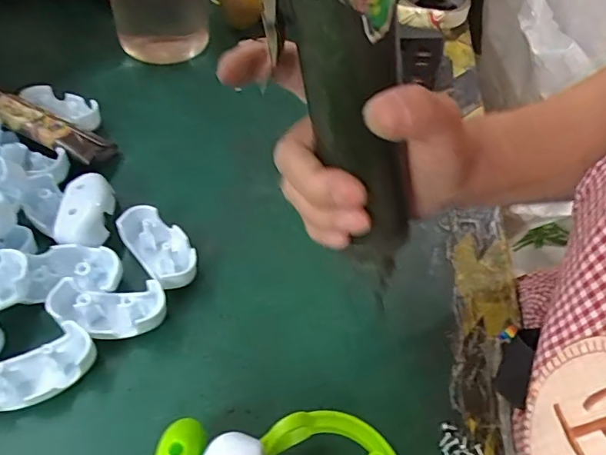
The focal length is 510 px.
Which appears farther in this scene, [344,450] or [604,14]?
[604,14]

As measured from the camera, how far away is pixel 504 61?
71.0 centimetres

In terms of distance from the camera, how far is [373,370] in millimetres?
316

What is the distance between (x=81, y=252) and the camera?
1.086 ft

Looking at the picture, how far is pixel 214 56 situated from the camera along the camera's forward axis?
1.680ft

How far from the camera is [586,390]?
0.198 metres

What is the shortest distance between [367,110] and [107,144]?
27.0 centimetres

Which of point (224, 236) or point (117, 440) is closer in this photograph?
point (117, 440)

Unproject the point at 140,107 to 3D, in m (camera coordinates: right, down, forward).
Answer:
(-0.143, -0.105, 0.449)

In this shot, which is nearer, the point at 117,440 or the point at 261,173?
the point at 117,440

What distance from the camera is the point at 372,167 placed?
0.225m

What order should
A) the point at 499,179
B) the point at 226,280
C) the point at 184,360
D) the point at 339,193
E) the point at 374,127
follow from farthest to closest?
the point at 226,280 > the point at 184,360 > the point at 499,179 > the point at 339,193 > the point at 374,127

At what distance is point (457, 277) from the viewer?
1.198 feet

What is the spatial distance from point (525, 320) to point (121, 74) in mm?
396

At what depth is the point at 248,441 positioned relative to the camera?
0.786 ft

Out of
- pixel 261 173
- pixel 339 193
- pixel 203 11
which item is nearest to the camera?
pixel 339 193

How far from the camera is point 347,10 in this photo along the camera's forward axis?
17.8 centimetres

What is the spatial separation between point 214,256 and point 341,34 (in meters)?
0.217

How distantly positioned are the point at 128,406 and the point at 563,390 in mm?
226

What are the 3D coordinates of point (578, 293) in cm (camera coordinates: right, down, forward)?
(11.2, 2.7, 20.8)

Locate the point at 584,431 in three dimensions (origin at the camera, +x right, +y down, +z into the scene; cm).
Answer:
(10.8, 7.8, 19.6)

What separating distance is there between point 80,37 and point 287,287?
14.06 inches

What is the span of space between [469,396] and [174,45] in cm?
41.4
